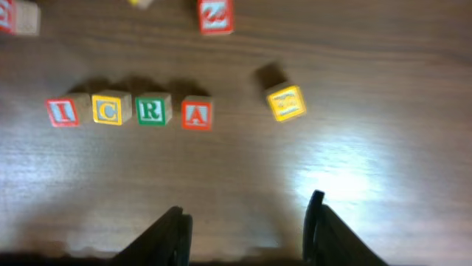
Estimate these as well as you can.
Q: Compared with panning right, does panning the camera left carry less or more chance of the cube seen at (69, 107) blocking the middle of the view?
A: more
Q: After a left-right flip of the image, is the yellow block seen at (285, 99) to the left or right of the cube seen at (69, 107)?
A: left
